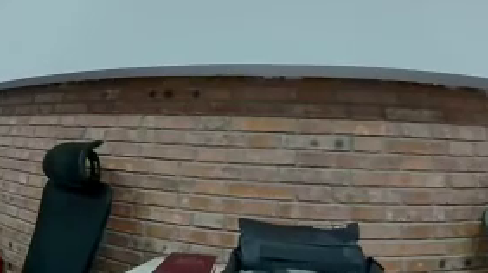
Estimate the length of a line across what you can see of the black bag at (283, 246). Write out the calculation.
True span ≈ 31.0 cm
Opposite edges: (237, 242), (368, 256)
Span in pixels = √((368 - 237)² + (256 - 242)²) = 132 px
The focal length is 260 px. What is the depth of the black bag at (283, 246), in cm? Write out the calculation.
Depth = focal length × true span / span in pixels = 260 × 31.0 / 132 = 61.1 cm
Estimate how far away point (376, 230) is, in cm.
82.1
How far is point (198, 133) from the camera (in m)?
0.934
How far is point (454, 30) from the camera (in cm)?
75.0
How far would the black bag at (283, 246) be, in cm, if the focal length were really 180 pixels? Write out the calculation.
Depth = focal length × true span / span in pixels = 180 × 31.0 / 132 = 42.3 cm
